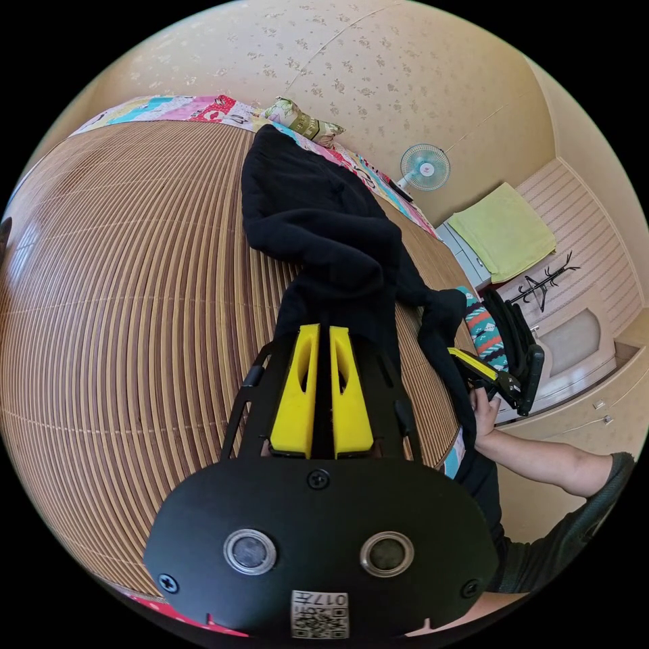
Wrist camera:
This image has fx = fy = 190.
how far is it the spot at (218, 213) to the spot at (464, 243)
Give it in meters. 2.499 m
Of the spot at (451, 238) and the spot at (228, 349), which sits deeper in the scene? the spot at (451, 238)
What's the range from the camera to the spot at (464, 243)? Give it in meters. 1.741 m
